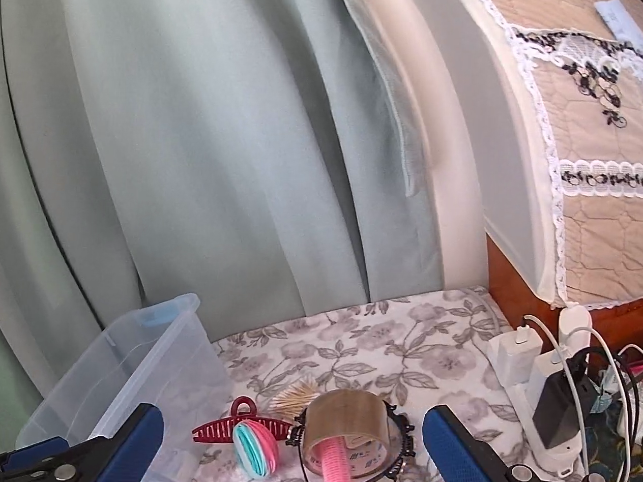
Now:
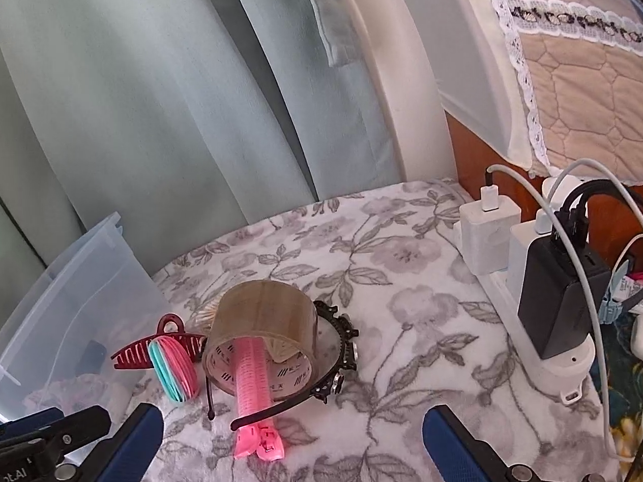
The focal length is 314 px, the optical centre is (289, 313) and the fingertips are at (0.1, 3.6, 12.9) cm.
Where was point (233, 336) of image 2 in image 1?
[332, 436]
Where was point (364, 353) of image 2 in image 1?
[419, 443]
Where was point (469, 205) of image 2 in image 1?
[505, 337]
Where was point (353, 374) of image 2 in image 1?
[411, 460]
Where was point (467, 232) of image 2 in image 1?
[502, 358]
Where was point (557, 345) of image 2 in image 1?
[558, 439]
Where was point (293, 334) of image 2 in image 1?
[376, 433]
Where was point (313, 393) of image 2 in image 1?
[386, 475]
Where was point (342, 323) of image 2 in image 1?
[402, 419]
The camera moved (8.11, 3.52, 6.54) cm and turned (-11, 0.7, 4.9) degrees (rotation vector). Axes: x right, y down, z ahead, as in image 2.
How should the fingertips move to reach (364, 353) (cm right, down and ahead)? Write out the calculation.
Same point in image 1: (419, 443)
Lens distortion: too large to triangulate
Depth ≈ 24.3 cm
Right of the camera = (x - centre x) × depth / focal length = (364 - 289) × 24.3 / 314 = 5.8 cm
Down from the camera = (y - centre y) × depth / focal length = (353 - 313) × 24.3 / 314 = 3.1 cm
From the fingertips = (right, down, depth) - fingertips = (5.8, 3.1, 24.3) - (0.1, 3.6, 12.9) = (5.7, -0.5, 11.4) cm
Between the fingers? no
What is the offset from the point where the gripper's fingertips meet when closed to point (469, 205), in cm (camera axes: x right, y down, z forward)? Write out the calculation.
Same point in image 1: (505, 337)
Lens distortion: too large to triangulate
Depth ≈ 19.1 cm
Right of the camera ≈ 13.0 cm
Down from the camera ≈ -7.9 cm
From the fingertips = (right, down, depth) - fingertips = (13.0, -7.9, 19.1) - (0.1, 3.6, 12.9) = (12.9, -11.5, 6.2) cm
Between the fingers? no
